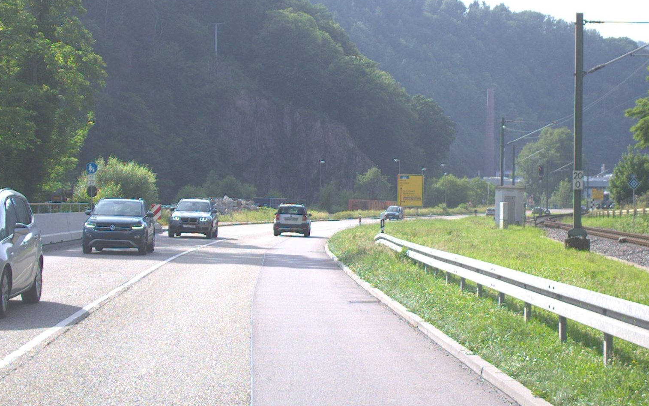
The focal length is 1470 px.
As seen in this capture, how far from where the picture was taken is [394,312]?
803 inches

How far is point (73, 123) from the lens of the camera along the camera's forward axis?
68761 millimetres

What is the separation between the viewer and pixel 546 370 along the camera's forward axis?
12.3m

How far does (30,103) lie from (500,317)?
5424 cm

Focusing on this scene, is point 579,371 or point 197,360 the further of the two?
point 197,360

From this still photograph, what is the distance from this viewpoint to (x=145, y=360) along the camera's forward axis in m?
14.2

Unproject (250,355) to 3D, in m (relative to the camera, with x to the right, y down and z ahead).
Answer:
(-0.74, 1.51, 14.68)

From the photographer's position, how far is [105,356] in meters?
14.5

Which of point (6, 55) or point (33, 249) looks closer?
point (33, 249)

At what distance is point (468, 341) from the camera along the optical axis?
15.4 metres

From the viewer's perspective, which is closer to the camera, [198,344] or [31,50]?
[198,344]

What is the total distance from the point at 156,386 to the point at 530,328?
4596 millimetres

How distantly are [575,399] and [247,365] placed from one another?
13.8 feet

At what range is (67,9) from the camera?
228ft

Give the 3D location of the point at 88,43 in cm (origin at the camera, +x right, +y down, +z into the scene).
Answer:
(-1095, -737, 6810)

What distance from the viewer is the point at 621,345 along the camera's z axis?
40.4ft

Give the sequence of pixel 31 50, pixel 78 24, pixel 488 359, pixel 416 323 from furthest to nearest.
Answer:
1. pixel 78 24
2. pixel 31 50
3. pixel 416 323
4. pixel 488 359

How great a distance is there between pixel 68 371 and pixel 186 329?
4.48m

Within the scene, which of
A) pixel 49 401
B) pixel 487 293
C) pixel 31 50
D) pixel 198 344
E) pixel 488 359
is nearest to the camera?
pixel 49 401

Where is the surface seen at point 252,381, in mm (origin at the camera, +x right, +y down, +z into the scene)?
(-624, 1535, 12714)

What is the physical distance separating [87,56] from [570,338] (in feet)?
159

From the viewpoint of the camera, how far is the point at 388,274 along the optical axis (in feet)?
90.7

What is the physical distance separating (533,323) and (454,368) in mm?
2296
